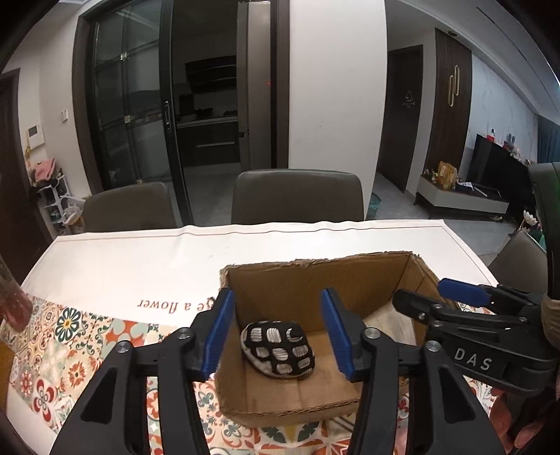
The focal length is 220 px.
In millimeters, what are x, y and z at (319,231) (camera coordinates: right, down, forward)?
(104, -17, 535)

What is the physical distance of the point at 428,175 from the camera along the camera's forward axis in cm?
197.2

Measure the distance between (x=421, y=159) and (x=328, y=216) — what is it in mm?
2343

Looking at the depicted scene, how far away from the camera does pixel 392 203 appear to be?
2283mm

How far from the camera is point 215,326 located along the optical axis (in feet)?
0.255

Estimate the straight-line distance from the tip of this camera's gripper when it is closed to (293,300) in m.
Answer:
0.131

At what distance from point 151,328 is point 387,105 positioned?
12.403ft

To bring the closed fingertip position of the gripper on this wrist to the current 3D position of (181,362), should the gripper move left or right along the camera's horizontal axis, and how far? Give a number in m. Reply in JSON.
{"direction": "left", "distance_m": 0.030}

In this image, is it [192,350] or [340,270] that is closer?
[192,350]

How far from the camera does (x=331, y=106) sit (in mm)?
1050

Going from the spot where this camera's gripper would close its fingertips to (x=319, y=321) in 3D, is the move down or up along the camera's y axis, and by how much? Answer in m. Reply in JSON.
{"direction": "down", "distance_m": 0.084}

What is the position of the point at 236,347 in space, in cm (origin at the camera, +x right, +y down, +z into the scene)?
(-4.6, 12.0, 21.4)

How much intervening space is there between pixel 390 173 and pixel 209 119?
9.223 feet

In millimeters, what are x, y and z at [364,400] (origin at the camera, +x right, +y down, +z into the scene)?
(25, 47, 46)

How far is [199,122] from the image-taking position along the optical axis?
2.687 metres

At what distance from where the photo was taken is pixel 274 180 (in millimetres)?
574

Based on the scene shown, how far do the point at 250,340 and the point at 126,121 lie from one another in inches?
64.02

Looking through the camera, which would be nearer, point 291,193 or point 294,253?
point 294,253

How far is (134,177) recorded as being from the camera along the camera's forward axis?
1.341 meters

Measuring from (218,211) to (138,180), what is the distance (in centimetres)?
86.1

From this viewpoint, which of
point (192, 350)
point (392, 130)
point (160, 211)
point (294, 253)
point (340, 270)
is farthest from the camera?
point (392, 130)

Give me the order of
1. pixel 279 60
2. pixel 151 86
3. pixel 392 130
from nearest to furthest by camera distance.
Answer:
1. pixel 279 60
2. pixel 151 86
3. pixel 392 130

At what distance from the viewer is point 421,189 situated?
6.797 ft

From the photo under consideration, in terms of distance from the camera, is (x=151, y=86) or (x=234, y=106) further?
(x=234, y=106)

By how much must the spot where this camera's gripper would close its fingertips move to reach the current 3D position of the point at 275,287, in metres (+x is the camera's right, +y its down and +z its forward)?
(-0.001, 0.020, 0.106)

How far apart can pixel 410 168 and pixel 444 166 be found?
58.5cm

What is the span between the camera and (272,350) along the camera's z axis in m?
0.224
